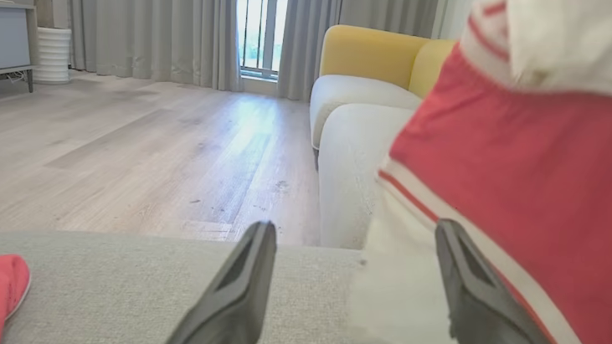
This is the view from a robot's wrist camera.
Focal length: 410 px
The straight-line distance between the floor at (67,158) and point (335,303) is 160 cm.
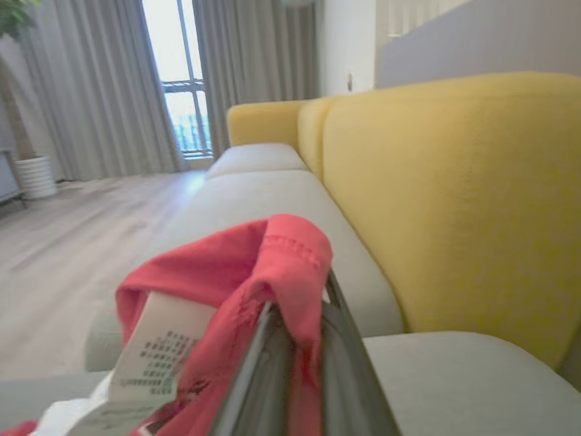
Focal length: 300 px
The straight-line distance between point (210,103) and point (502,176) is 334 cm.
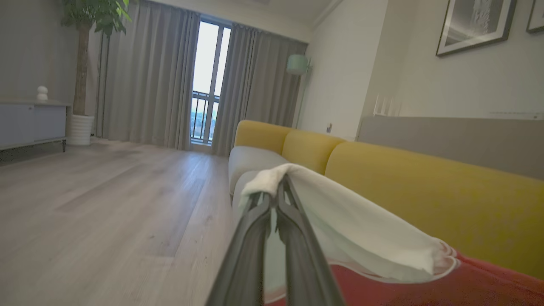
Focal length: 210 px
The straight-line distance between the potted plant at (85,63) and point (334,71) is 277 cm.
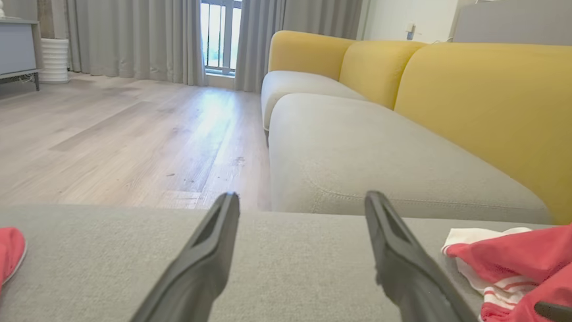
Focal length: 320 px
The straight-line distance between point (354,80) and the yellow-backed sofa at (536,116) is 159 cm.
